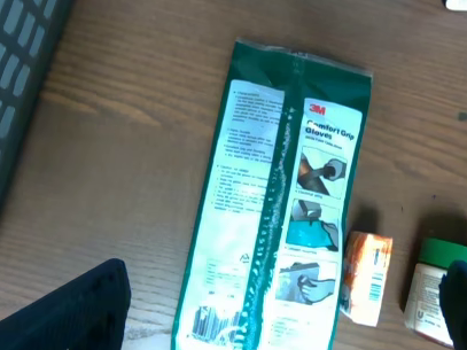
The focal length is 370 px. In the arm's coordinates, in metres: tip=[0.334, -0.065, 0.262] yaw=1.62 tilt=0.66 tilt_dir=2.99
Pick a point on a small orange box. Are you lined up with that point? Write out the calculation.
Small orange box: pixel (367, 257)
Spot straight below the gripper: (239, 238)
Gap right in the image ≈ 0.109 m
Gap up in the image ≈ -0.015 m
Image right, in the arm's axes = (cos(yaw), sin(yaw)) = (cos(1.62), sin(1.62)) = (-0.049, 0.999)
Image up, in the arm's axes = (-sin(yaw), cos(yaw)) = (-0.999, -0.049)
Move = gap right × image right + gap up × image up = 0.109 × (-0.049, 0.999) + (-0.015) × (-0.999, -0.049) = (0.010, 0.110) m
New position = tip + move = (0.334, -0.065) + (0.010, 0.110) = (0.344, 0.045) m
Length of the move = √(0.010² + 0.110²) = 0.110 m
Lined up (within 0.02 m)? 0.110 ≥ 0.02, so no
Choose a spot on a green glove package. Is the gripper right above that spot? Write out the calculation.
Green glove package: pixel (258, 303)
Spot straight below the gripper: (239, 238)
Gap right in the image ≈ 0.017 m
Gap up in the image ≈ -0.053 m
Image right, in the arm's axes = (cos(yaw), sin(yaw)) = (cos(1.62), sin(1.62)) = (-0.049, 0.999)
Image up, in the arm's axes = (-sin(yaw), cos(yaw)) = (-0.999, -0.049)
Move = gap right × image right + gap up × image up = 0.017 × (-0.049, 0.999) + (-0.053) × (-0.999, -0.049) = (0.052, 0.020) m
New position = tip + move = (0.334, -0.065) + (0.052, 0.020) = (0.386, -0.045) m
Length of the move = √(0.052² + 0.020²) = 0.056 m
Lined up (within 0.02 m)? 0.056 ≥ 0.02, so no
